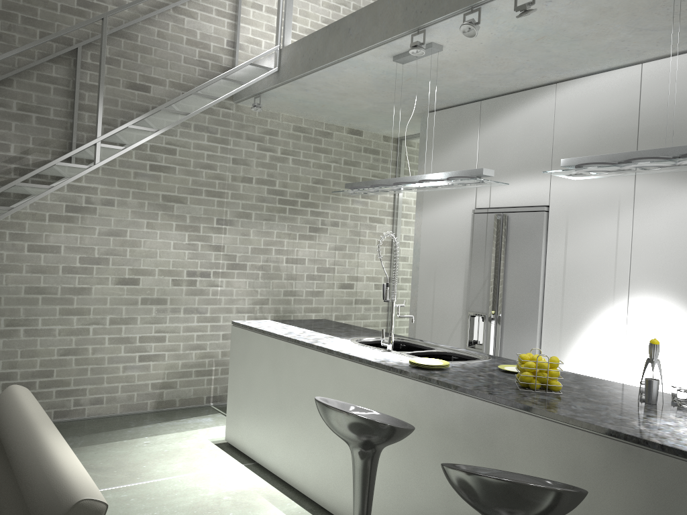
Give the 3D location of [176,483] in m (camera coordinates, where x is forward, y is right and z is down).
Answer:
(3.88, -1.09, 1.48)

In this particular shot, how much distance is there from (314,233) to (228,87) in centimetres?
194

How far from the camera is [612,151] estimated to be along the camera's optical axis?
4.22 m

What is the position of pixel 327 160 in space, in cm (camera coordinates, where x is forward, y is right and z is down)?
(655, -17, -107)

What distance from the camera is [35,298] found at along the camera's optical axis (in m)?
4.92

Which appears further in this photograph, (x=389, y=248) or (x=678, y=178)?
(x=389, y=248)

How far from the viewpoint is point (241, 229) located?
5976 millimetres

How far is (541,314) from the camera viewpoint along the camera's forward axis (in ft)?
15.2

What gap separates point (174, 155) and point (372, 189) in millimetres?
2242

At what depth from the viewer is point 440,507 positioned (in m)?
2.82

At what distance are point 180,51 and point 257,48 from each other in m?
0.82

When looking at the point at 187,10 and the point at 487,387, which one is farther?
the point at 187,10

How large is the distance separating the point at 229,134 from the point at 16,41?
1.92 metres

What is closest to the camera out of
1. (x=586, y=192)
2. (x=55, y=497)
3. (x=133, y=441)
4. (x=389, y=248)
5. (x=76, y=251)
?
(x=55, y=497)

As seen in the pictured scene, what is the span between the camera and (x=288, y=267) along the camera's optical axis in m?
6.31

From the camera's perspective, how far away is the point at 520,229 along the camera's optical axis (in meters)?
4.78

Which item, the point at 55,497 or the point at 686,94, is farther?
the point at 686,94

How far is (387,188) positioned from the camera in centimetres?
418

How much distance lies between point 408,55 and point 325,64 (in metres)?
0.72

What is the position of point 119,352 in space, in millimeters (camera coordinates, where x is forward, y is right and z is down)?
(5328, -2010, 850)

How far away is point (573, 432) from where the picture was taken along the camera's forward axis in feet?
7.45

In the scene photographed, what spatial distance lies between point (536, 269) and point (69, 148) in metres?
3.97

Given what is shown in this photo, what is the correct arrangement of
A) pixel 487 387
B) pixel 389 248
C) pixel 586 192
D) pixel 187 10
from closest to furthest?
pixel 487 387
pixel 586 192
pixel 187 10
pixel 389 248
